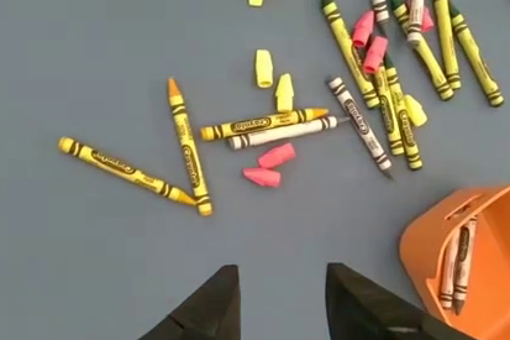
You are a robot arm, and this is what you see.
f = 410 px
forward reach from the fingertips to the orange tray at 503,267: 21.4 cm
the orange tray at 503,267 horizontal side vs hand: Right
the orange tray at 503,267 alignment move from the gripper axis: 21.1 cm to the right, 10.1 cm down
